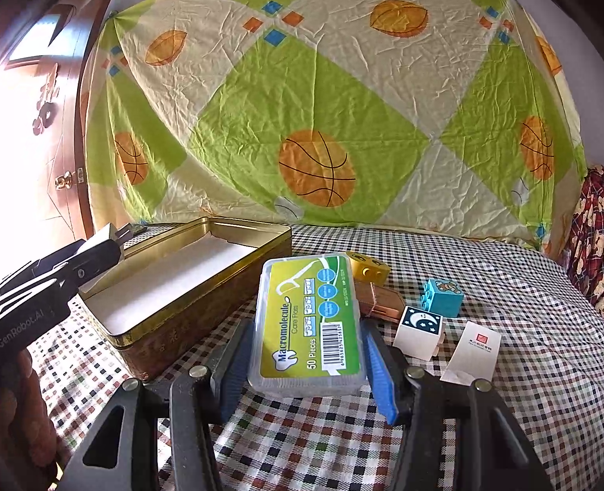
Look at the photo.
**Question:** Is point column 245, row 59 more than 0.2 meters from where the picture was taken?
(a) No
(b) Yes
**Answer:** (b) Yes

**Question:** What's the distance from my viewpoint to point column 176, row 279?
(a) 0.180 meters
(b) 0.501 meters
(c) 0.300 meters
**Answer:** (c) 0.300 meters

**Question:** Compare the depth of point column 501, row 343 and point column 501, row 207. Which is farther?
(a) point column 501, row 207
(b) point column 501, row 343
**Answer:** (a) point column 501, row 207

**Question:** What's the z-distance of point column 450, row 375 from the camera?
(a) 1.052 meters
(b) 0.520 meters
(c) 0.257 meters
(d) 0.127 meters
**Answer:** (d) 0.127 meters

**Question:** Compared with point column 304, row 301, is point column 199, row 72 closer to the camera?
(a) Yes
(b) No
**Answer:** (b) No

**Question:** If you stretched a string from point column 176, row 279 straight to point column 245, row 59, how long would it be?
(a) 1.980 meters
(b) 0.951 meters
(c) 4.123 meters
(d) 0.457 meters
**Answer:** (d) 0.457 meters

